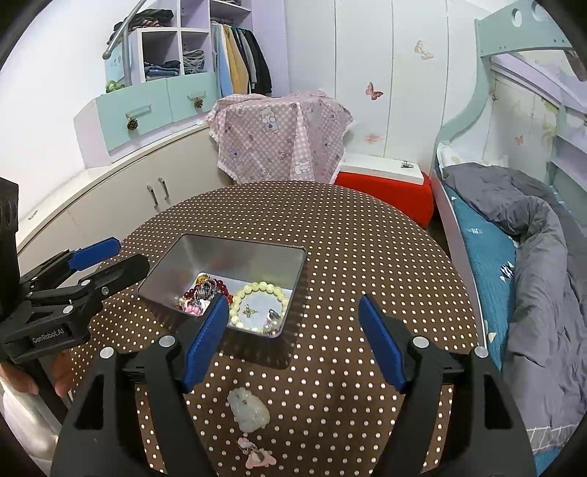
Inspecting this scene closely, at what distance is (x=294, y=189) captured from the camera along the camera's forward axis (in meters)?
0.436

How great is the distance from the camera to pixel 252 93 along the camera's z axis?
1131mm

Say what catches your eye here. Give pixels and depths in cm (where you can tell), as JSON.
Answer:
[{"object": "open metal tin", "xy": [234, 253], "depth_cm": 22.9}, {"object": "brown dotted tablecloth", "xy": [330, 228], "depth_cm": 33.6}, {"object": "pale bead bracelet", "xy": [258, 290]}, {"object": "pink checked cloth", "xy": [282, 135], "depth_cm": 94.3}, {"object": "pale stone pendant", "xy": [247, 409], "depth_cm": 14.3}, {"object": "red box", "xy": [388, 190], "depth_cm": 129.0}]

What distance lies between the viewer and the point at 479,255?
2.084 ft

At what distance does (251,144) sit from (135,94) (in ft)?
2.030

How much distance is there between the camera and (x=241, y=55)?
3.305 feet

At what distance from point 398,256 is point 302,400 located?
0.706ft

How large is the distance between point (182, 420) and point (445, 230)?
1265 millimetres

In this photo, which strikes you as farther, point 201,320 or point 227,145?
point 227,145

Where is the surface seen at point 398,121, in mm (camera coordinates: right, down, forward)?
(733, -817, 1294)

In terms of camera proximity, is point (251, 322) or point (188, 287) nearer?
point (251, 322)

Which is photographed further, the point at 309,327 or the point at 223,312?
the point at 309,327

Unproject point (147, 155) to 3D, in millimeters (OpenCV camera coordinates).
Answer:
(-561, -327, 703)

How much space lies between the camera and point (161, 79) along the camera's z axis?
689 mm

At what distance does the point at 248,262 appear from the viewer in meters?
0.231

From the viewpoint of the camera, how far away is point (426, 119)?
1194 millimetres

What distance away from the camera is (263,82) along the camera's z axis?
1.242 m

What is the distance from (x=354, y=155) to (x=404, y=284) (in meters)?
1.478
